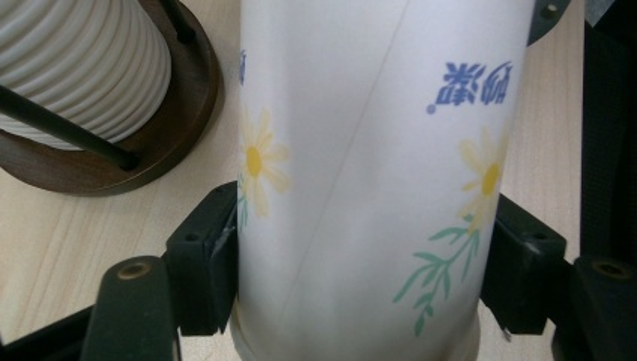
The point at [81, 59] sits 0.102 m from the camera.
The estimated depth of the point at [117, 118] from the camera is 0.129 m.
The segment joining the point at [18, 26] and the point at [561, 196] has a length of 0.207 m.
